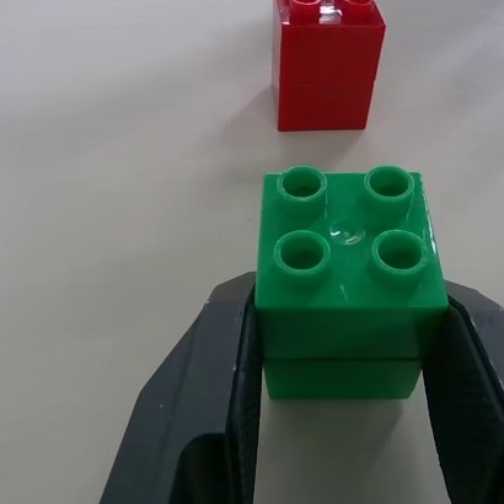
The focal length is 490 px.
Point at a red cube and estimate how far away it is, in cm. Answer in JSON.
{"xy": [328, 52], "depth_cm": 14.2}
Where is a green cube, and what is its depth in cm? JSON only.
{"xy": [346, 278], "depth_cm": 7.7}
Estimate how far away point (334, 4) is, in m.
0.147
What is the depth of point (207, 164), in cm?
14.7
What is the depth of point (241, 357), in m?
0.065
